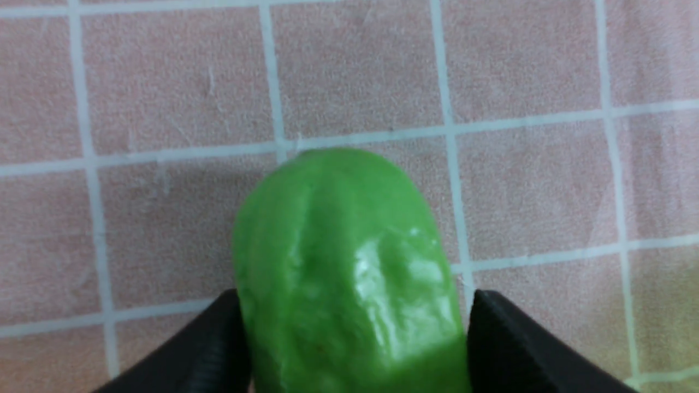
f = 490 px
**Estimate the camera's range to the gourd at <338, 229>.**
Maybe 8.4 centimeters.

**At what distance from the camera does the surface at <386, 295> appear?**
8.4 centimeters or so.

**What's the camera's distance to the surface at <193, 228>?**
It's 13.2 centimeters away.

**Estimate depth: the surface at <7, 63>.**
The depth is 12.5 centimeters.

**Checking: how far is the gourd at <338, 229> from the surface at <355, 199>?**
It's about 0.7 centimeters.

**What's the depth to the surface at <355, 199>?**
Close to 8.7 centimeters.

**Quick check: how far is the surface at <548, 339> from the surface at <386, 295>?**
Straight line: 3.1 centimeters.

